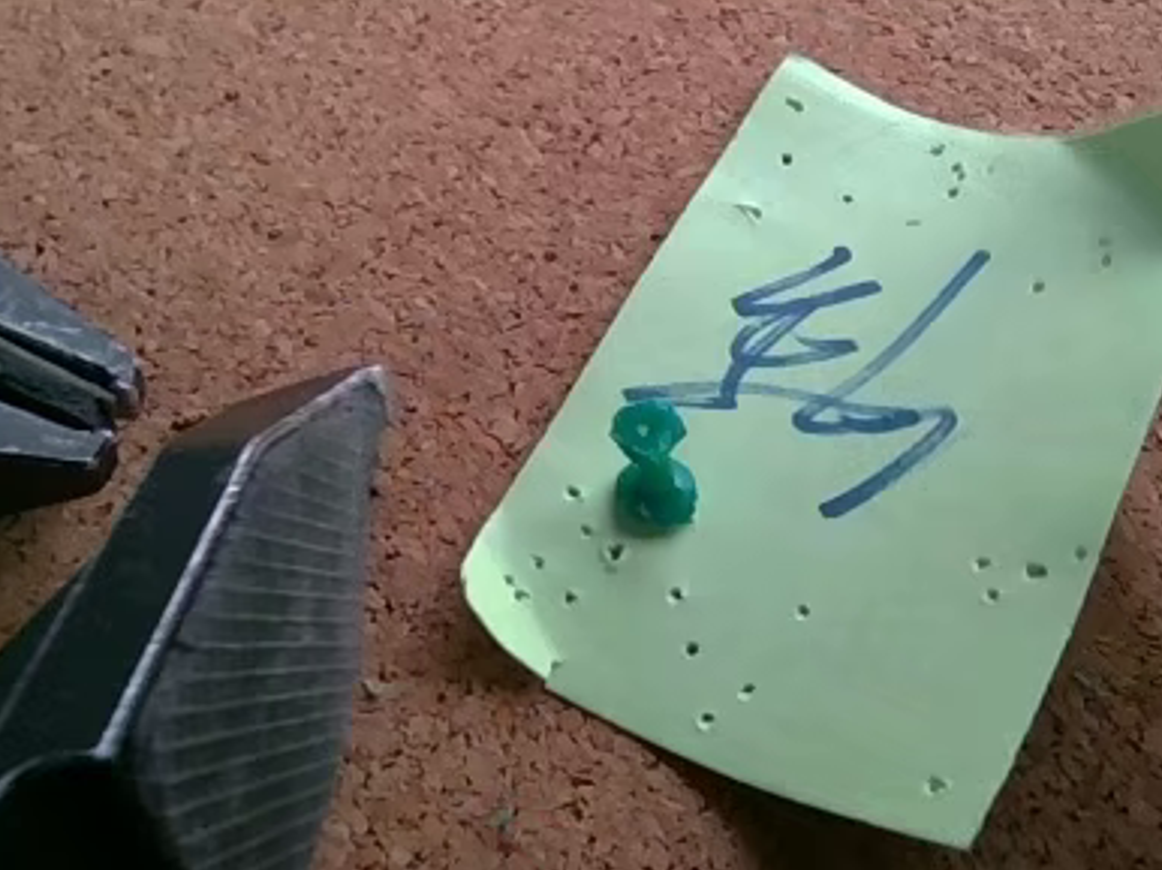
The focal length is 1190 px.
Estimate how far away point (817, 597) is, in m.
0.103
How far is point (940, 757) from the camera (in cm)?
9.4
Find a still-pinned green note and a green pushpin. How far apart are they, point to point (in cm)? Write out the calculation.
Still-pinned green note: at (913, 323), depth ≈ 12.0 cm
Green pushpin: at (651, 489), depth ≈ 10.7 cm
Gap in the image plane ≈ 3.1 cm
Depth gap = 12.0 − 10.7 = 1.3 cm
Distance = √(gap in the image plane² + depth gap²) = √(3.1² + 1.3²) = 3.4 cm
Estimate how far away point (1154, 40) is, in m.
0.145
